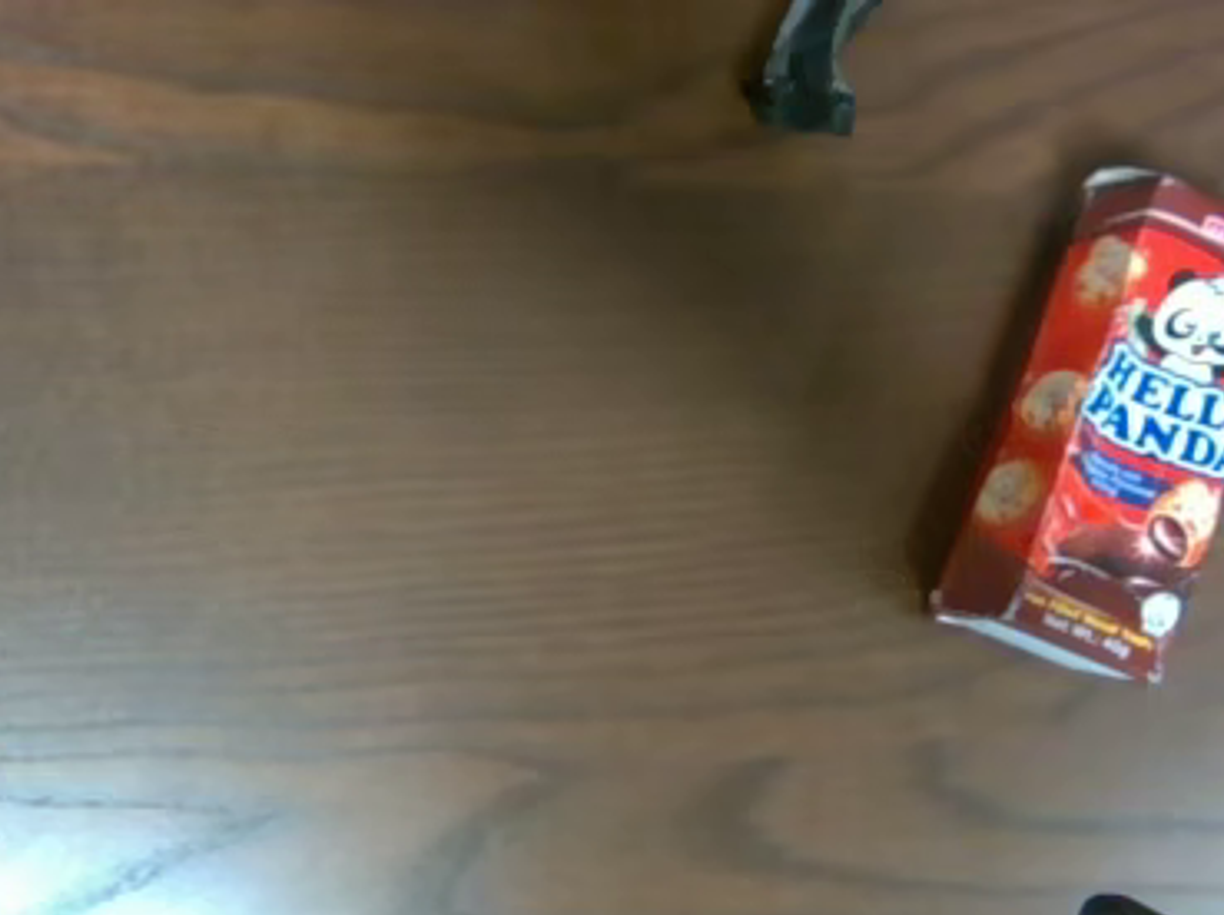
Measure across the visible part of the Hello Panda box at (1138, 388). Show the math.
Real size ≈ 14.4 cm
Edge pixels: (1041, 653), (1209, 199)
Apparent size = sqrt((1209 - 1041)^2 + (653 - 199)^2) = 484 px
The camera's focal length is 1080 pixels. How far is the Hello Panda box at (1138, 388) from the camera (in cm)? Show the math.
Depth = focal length * real size / apparent size = 1080 * 14.4 / 484 = 32.1 cm
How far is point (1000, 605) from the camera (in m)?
0.318
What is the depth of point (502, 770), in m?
0.325
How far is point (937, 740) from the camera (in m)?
0.361
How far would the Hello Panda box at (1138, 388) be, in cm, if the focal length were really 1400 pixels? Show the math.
Depth = focal length * real size / apparent size = 1400 * 14.4 / 484 = 41.7 cm
